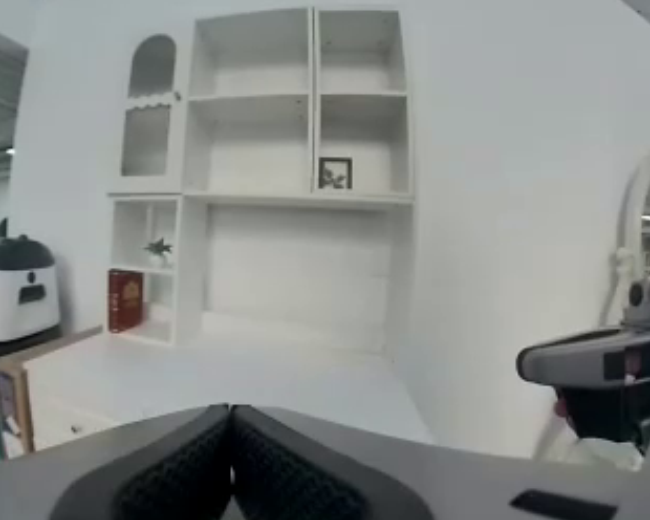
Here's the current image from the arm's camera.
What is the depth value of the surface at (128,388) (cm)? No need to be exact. 63 cm
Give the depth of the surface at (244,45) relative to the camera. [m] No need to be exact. 1.05 m
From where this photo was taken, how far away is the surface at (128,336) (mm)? 928 mm
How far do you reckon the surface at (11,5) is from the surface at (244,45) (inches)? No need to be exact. 70 in
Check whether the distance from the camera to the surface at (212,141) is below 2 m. yes
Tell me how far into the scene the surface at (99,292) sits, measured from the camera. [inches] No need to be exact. 49 in
